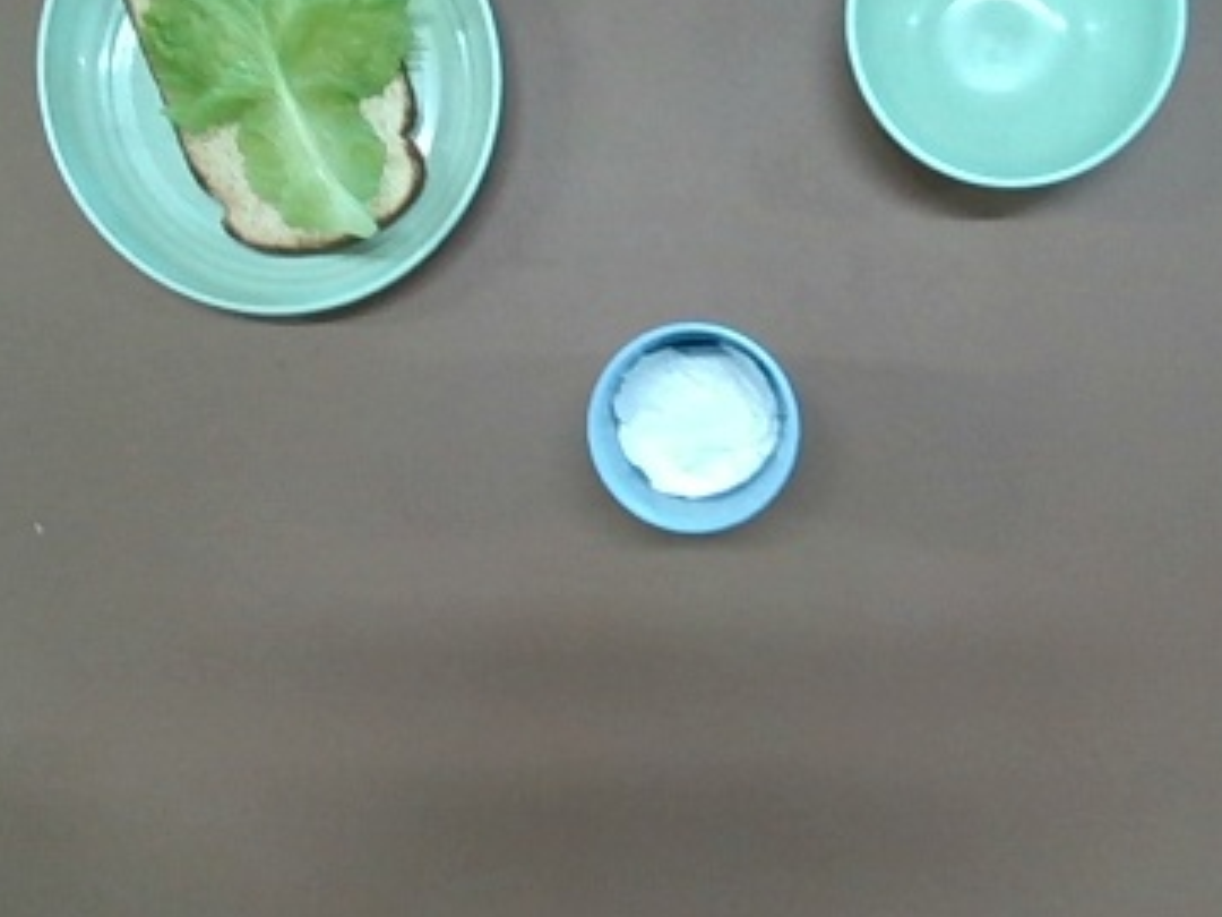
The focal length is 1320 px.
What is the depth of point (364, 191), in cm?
55.2
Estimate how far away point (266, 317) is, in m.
0.596
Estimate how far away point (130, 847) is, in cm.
62.8
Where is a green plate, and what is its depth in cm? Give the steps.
Location: (110, 137)
Opposite edges: (39, 74), (500, 74)
Apparent size = 500 − 39 = 461 px
Physical size ≈ 19.9 cm
Distance = focal length × physical size ÷ apparent size = 1320 × 19.9 ÷ 461 = 57.0 cm
